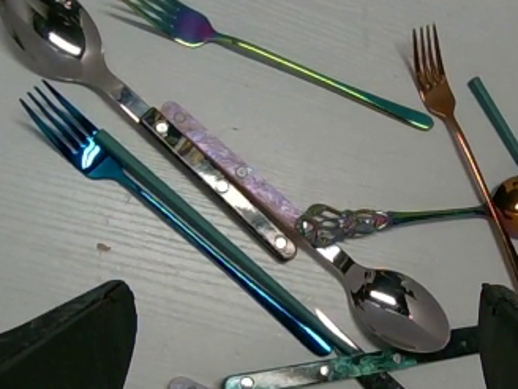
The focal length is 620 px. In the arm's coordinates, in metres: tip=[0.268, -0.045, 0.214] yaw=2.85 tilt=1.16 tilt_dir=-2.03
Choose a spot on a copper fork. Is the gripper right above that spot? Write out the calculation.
Copper fork: at (430, 78)
Spot straight below the gripper: (182, 341)
Gap right in the picture ≈ 0.151 m
Gap up in the picture ≈ 0.175 m
Picture right, in the arm's axes = (cos(yaw), sin(yaw)) = (cos(2.85), sin(2.85)) = (-0.958, 0.287)
Picture up, in the arm's axes = (-sin(yaw), cos(yaw)) = (-0.287, -0.958)
Move = gap right × picture right + gap up × picture up = 0.151 × (-0.958, 0.287) + 0.175 × (-0.287, -0.958) = (-0.195, -0.124) m
Goal = tip + move = (0.268, -0.045) + (-0.195, -0.124) = (0.073, -0.169) m
Distance to move = √((-0.195)² + (-0.124)²) = 0.231 m
Lined up (within 0.02 m)? 0.231 ≥ 0.02, so no
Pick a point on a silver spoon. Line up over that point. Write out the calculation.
Silver spoon: at (51, 29)
Spot straight below the gripper: (182, 341)
Gap right in the picture ≈ -0.080 m
Gap up in the picture ≈ 0.155 m
Picture right, in the arm's axes = (cos(yaw), sin(yaw)) = (cos(2.85), sin(2.85)) = (-0.958, 0.287)
Picture up, in the arm's axes = (-sin(yaw), cos(yaw)) = (-0.287, -0.958)
Move = gap right × picture right + gap up × picture up = -0.080 × (-0.958, 0.287) + 0.155 × (-0.287, -0.958) = (0.032, -0.171) m
Goal = tip + move = (0.268, -0.045) + (0.032, -0.171) = (0.300, -0.216) m
Distance to move = √(0.032² + (-0.171)²) = 0.174 m
Lined up to begin with (within 0.02 m)? 0.174 ≥ 0.02, so no
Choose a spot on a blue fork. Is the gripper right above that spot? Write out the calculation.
Blue fork: at (97, 155)
Spot straight below the gripper: (182, 341)
Gap right in the picture ≈ -0.052 m
Gap up in the picture ≈ 0.096 m
Picture right, in the arm's axes = (cos(yaw), sin(yaw)) = (cos(2.85), sin(2.85)) = (-0.958, 0.287)
Picture up, in the arm's axes = (-sin(yaw), cos(yaw)) = (-0.287, -0.958)
Move = gap right × picture right + gap up × picture up = -0.052 × (-0.958, 0.287) + 0.096 × (-0.287, -0.958) = (0.022, -0.107) m
Goal = tip + move = (0.268, -0.045) + (0.022, -0.107) = (0.290, -0.152) m
Distance to move = √(0.022² + (-0.107)²) = 0.109 m
Lined up (within 0.02 m)? 0.109 ≥ 0.02, so no
